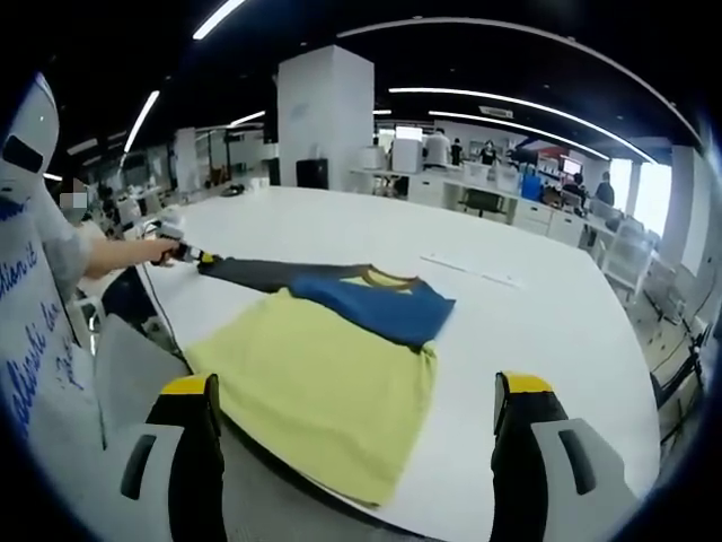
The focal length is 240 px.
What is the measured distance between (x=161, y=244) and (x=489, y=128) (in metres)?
7.381

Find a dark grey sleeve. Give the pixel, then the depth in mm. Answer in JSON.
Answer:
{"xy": [265, 271], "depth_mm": 569}

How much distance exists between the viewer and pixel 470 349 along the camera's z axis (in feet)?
1.156

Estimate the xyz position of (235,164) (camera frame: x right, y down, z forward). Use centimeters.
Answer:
(-327.2, -289.3, 538.4)

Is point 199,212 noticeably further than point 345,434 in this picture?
Yes

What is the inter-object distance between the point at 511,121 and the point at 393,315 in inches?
277.85

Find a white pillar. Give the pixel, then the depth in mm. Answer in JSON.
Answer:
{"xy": [325, 113], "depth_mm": 2544}

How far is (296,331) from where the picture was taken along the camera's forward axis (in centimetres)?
38.9

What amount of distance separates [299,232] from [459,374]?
671 mm

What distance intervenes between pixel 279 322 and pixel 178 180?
6.543 meters

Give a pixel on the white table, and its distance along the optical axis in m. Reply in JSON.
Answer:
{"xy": [530, 316], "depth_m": 0.409}

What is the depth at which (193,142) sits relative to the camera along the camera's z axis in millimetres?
4504

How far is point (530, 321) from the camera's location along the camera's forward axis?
399 mm

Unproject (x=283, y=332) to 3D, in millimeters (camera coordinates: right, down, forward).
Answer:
(-124, 104, 385)

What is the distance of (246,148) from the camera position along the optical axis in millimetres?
5331

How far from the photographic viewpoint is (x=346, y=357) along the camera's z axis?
0.344 meters

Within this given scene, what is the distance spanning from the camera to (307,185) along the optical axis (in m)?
2.861

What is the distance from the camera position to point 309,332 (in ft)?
1.274

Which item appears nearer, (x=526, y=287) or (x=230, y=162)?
(x=526, y=287)

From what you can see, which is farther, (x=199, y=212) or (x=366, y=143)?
(x=366, y=143)
